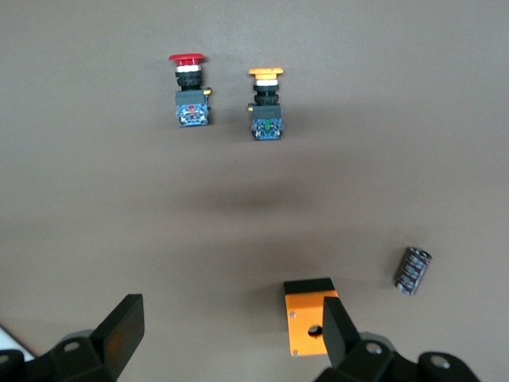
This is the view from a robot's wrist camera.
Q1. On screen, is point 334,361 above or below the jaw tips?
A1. below

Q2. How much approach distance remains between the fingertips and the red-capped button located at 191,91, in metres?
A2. 0.198 metres

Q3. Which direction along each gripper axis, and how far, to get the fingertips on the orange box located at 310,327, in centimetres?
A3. right: 8.5 centimetres / down: 14.7 centimetres / forward: 22.6 centimetres

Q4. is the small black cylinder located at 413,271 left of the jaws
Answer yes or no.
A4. no

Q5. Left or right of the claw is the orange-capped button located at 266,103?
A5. right

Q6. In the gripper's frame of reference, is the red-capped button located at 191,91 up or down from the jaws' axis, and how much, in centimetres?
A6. up: 15.0 centimetres

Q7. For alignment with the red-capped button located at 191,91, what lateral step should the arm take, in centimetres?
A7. left: 6.0 centimetres

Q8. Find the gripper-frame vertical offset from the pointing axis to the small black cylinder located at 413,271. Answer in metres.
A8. down: 0.080 metres

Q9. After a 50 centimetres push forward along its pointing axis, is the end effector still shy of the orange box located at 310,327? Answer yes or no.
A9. no

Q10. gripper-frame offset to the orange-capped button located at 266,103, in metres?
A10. right: 0.024 metres / up: 0.138 metres / forward: 0.203 metres

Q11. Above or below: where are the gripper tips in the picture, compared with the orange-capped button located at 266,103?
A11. below

